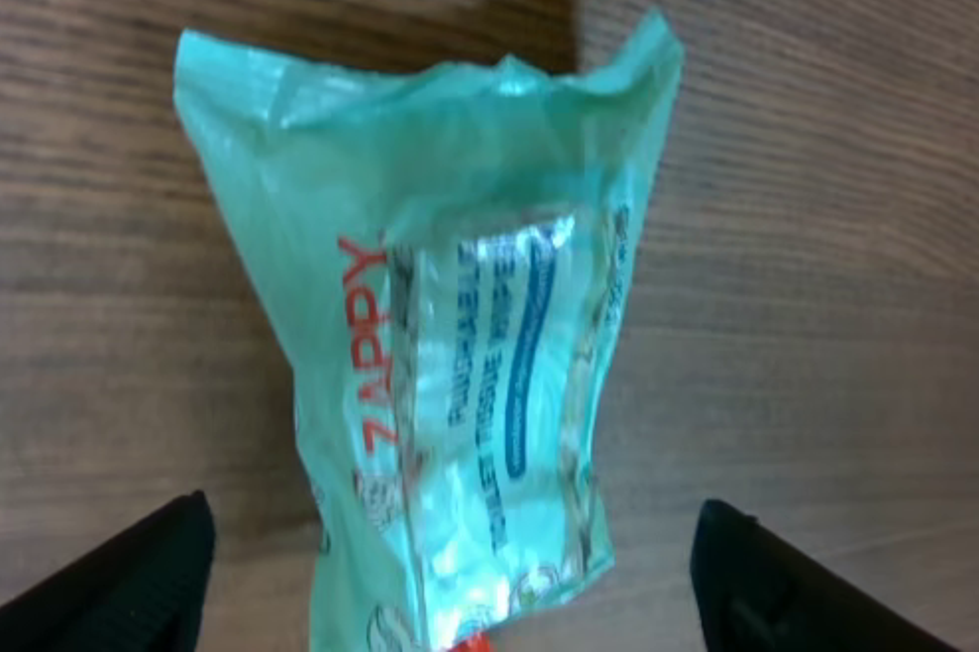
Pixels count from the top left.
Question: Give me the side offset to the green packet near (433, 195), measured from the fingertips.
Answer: Left 0.3 centimeters.

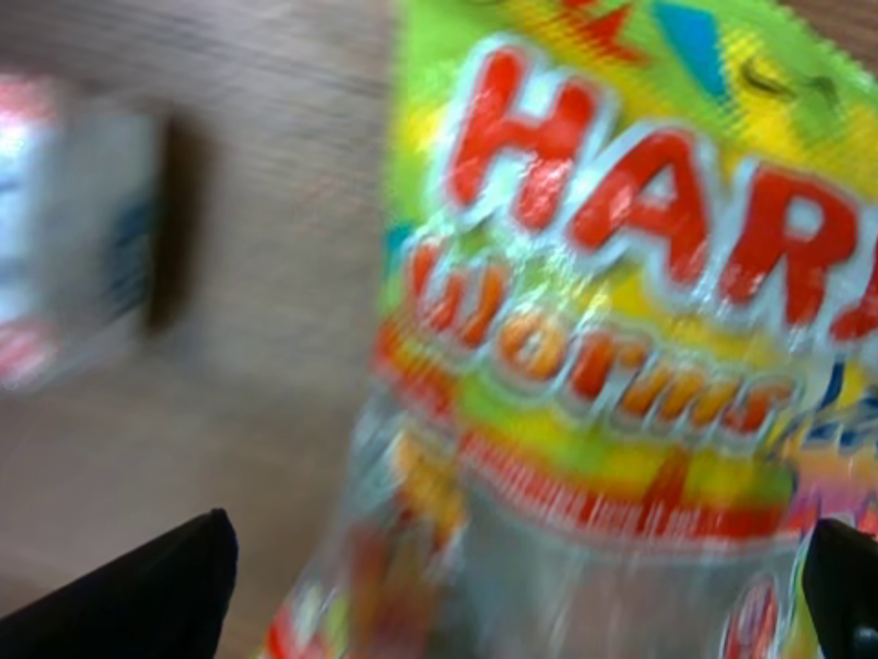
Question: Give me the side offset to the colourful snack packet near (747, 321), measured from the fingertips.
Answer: Right 3.4 centimeters.

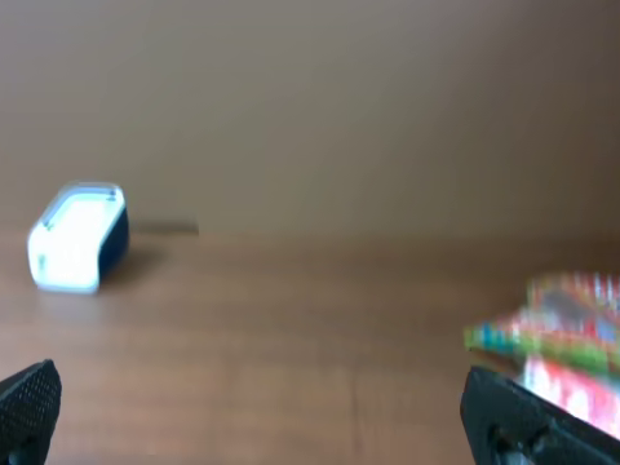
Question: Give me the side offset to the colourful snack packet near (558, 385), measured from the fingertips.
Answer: Right 20.8 centimeters.

